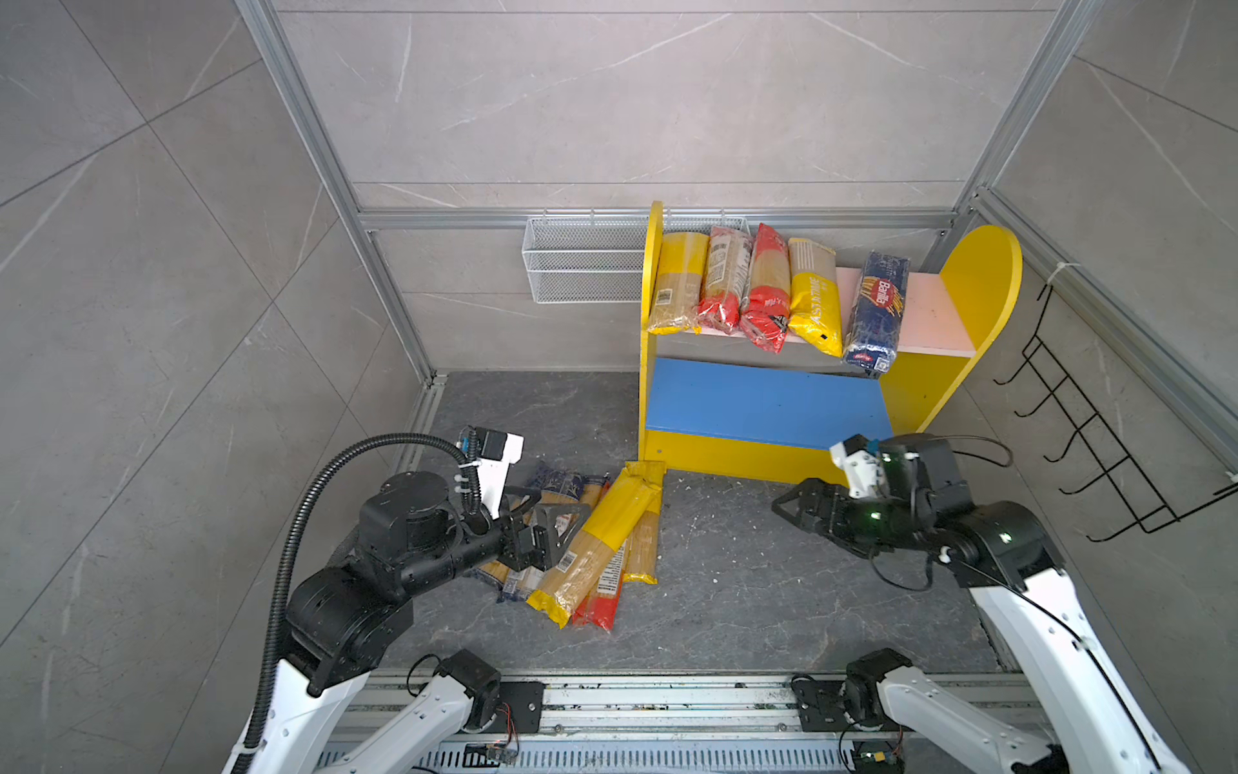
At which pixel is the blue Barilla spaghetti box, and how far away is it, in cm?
(874, 337), 65.4 cm
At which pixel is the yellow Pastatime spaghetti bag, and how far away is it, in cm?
(819, 322), 68.1 cm
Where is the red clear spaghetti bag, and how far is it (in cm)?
(598, 609), 80.8 cm
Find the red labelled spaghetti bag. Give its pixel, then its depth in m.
(725, 317), 0.686 m
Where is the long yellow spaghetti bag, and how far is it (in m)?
(558, 592), 0.805 m
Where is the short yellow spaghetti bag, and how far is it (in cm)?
(642, 549), 89.3 cm
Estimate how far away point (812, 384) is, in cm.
101.7
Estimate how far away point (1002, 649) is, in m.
0.85
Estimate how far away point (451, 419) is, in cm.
113.6
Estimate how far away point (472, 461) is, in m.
0.47
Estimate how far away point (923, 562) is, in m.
0.91
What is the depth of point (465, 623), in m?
0.84
